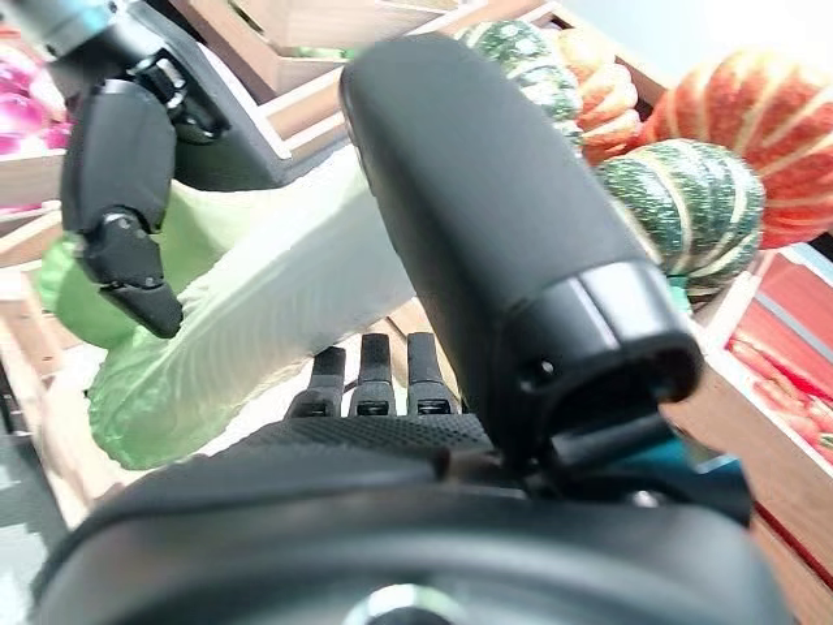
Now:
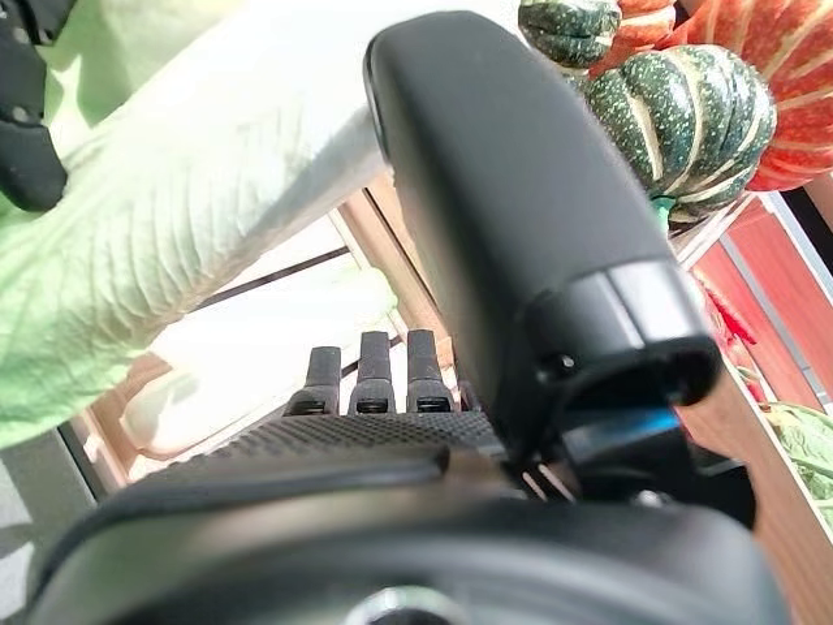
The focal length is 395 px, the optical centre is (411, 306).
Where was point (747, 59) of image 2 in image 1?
[715, 140]
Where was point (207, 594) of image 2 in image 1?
on the gripper
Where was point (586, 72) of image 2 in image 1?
hidden
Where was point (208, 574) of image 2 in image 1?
on the gripper
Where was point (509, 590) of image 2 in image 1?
on the gripper
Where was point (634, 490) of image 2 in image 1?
on the gripper
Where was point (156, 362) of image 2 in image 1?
hidden
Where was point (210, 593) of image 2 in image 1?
on the gripper
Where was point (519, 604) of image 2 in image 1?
on the gripper
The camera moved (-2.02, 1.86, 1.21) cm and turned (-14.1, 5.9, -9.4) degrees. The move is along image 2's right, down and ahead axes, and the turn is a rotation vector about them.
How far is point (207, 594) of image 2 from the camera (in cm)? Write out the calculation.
Same point in image 1: it moves with the camera, so can't triangulate
Depth ≈ 4.6 cm
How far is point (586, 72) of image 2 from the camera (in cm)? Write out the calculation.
Same point in image 1: hidden, so can't triangulate
Depth ≈ 37.7 cm
